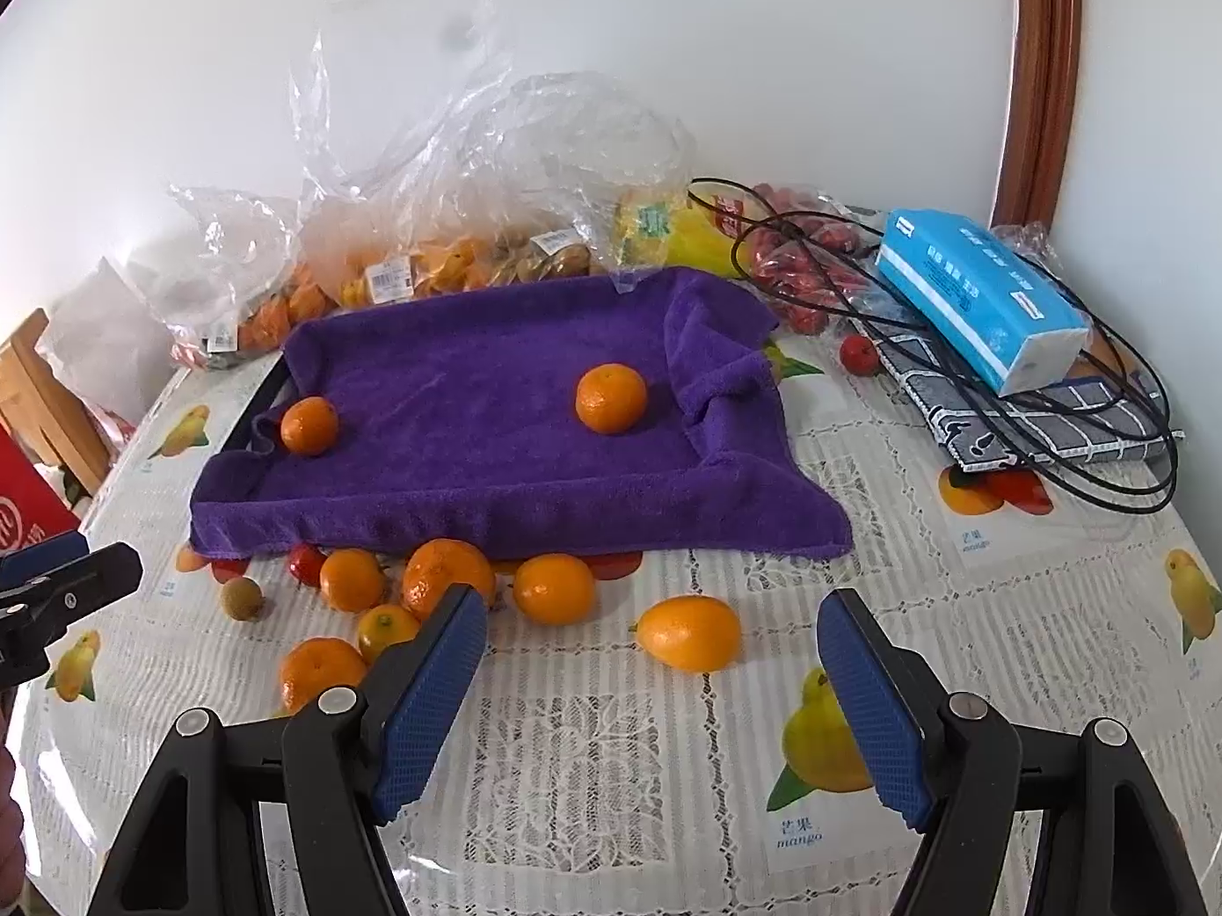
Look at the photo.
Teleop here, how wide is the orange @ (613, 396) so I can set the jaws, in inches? I'd put it at 1.6 inches.
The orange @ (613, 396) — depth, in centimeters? It's about 29.6 centimeters away.
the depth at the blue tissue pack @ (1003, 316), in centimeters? 27.6 centimeters from the camera.
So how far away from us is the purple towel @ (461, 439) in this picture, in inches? The purple towel @ (461, 439) sits about 12.5 inches away.
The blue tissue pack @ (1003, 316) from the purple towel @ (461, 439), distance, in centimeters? That's roughly 34.4 centimeters.
